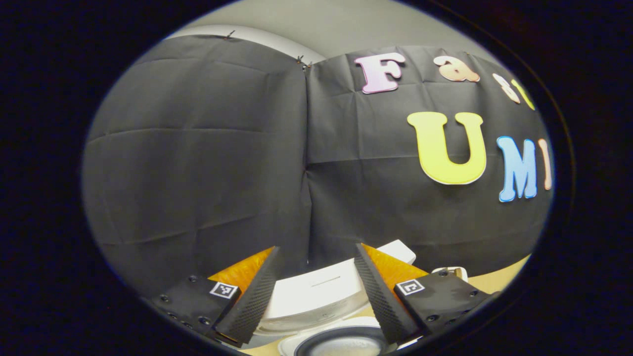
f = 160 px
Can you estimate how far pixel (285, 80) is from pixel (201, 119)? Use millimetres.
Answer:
Approx. 615 mm
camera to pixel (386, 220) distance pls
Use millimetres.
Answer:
Approx. 615 mm
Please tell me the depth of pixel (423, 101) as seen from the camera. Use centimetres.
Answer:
Approx. 51.0 cm
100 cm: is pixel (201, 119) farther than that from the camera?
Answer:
No
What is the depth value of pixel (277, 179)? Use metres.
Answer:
Approx. 0.730 m
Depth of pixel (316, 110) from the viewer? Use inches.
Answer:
Approx. 34.1 in
